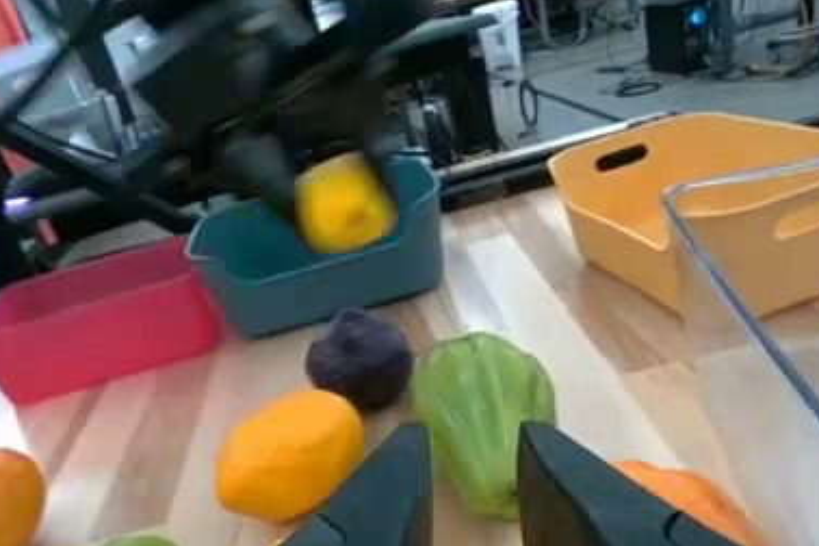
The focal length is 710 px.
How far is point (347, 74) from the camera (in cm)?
34.2
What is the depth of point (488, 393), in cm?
33.2
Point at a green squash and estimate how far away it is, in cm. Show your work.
Location: (482, 386)
Endpoints: (451, 480), (505, 341)
Apparent span = √((505 − 451)² + (480 − 341)²) = 149 px
True span ≈ 7.6 cm
Depth = focal length × true span / apparent span = 710 × 7.6 / 149 = 36.2 cm
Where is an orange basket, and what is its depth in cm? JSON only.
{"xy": [781, 226], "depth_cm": 38.6}
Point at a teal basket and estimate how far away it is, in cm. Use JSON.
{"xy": [280, 287], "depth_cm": 53.9}
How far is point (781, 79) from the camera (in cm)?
408.7
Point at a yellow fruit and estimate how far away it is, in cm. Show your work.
Location: (295, 447)
Endpoints: (221, 503), (356, 413)
Apparent span = √((356 − 221)² + (503 − 413)²) = 162 px
True span ≈ 7.8 cm
Depth = focal length × true span / apparent span = 710 × 7.8 / 162 = 34.2 cm
